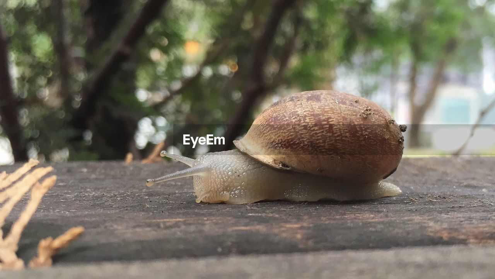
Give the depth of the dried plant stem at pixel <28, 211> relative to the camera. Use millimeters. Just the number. 89
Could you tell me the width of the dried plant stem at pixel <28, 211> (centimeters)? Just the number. 0.2
